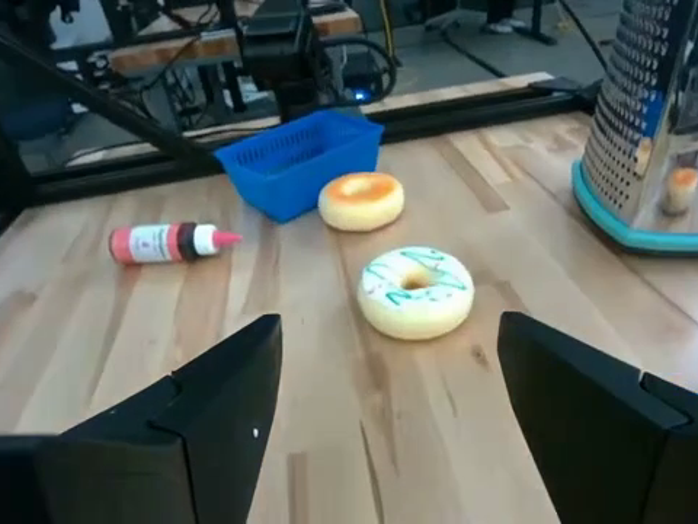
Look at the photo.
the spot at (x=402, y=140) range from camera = 60.6 cm.
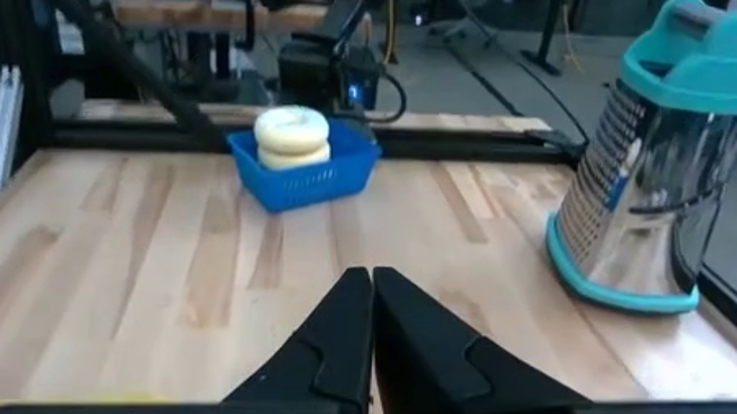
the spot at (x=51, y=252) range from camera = 48.2 cm.
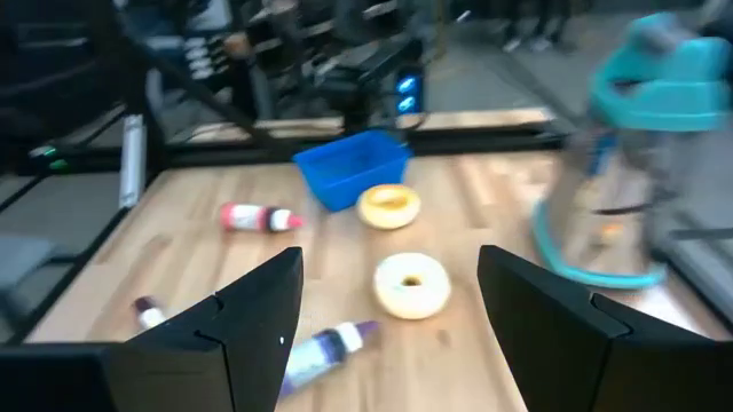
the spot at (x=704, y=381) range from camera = 4.5 cm.
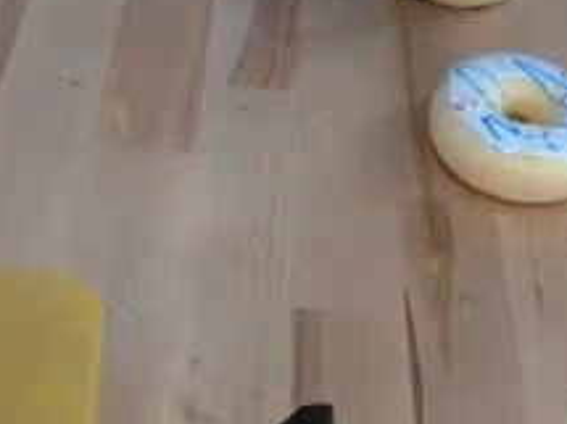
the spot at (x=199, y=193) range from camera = 36.6 cm.
